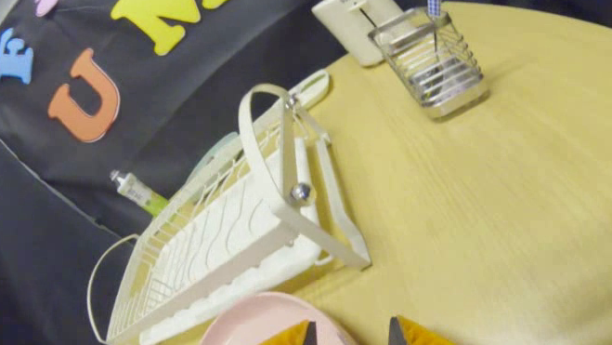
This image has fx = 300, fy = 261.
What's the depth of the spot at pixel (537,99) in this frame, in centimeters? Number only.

17.8

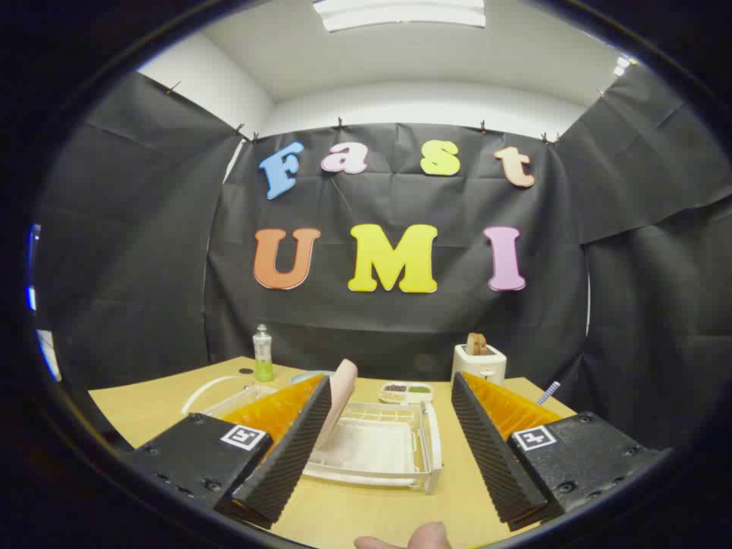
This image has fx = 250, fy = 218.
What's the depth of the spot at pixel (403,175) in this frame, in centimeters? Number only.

102.9

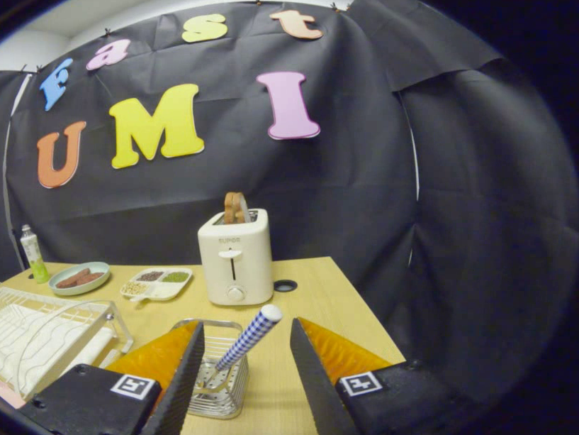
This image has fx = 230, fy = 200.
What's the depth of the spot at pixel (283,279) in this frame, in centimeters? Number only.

48.2

